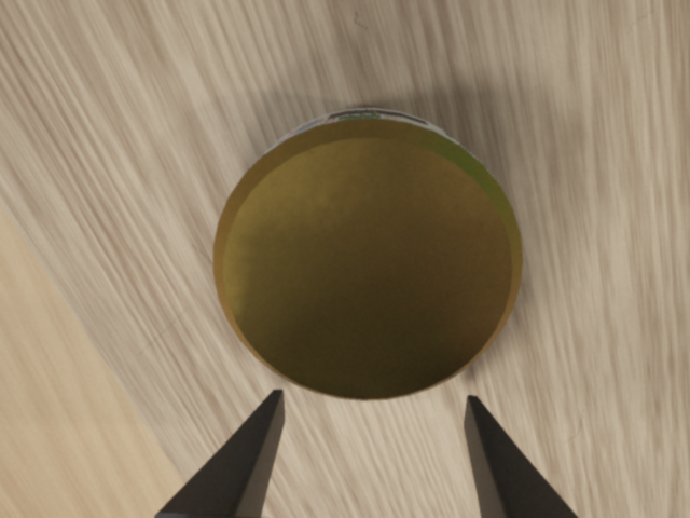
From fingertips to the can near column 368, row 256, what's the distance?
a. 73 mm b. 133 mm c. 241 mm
a

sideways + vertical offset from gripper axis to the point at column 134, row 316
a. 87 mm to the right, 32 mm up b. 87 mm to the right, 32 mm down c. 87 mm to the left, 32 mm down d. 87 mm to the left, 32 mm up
d

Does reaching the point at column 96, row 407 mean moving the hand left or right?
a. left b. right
a

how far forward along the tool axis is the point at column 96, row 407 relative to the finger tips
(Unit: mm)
8 mm

